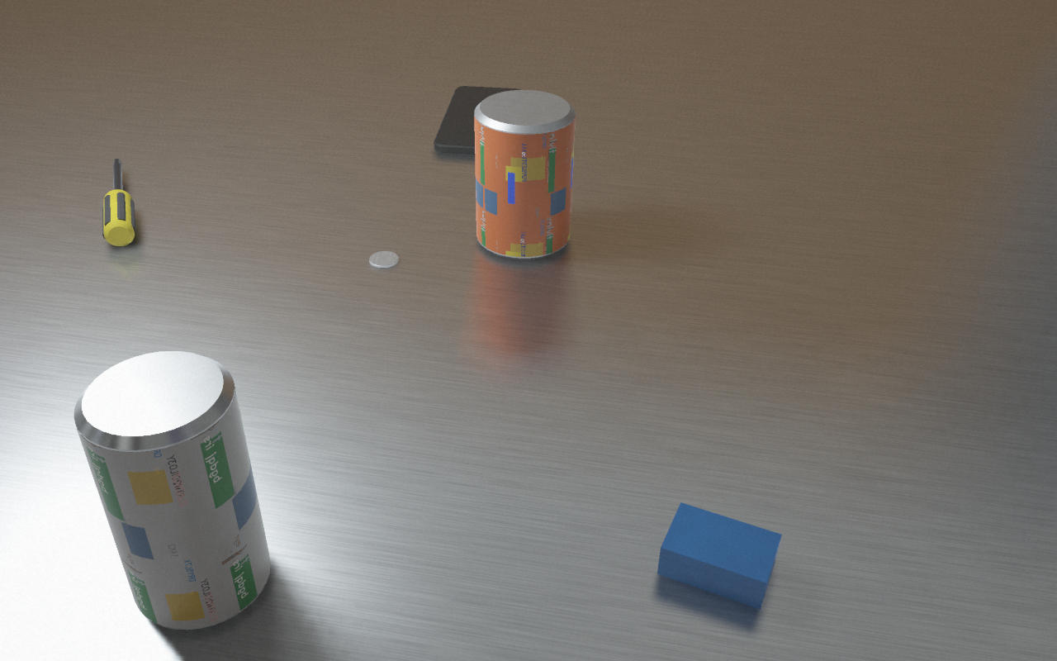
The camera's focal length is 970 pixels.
pixel [1008, 463] → the block near [719, 554] length ... 20.7 cm
camera-to-screwdriver near [118, 211] distance ... 75.0 cm
camera depth of the can near [176, 486] ... 40.8 cm
the block near [719, 554] camera range ... 48.1 cm
pixel [781, 464] camera range ... 56.3 cm
pixel [866, 31] behind pixel [1008, 463] (depth) ... 62.9 cm
larger camera distance pixel [720, 573] or pixel [507, 193] ... pixel [507, 193]
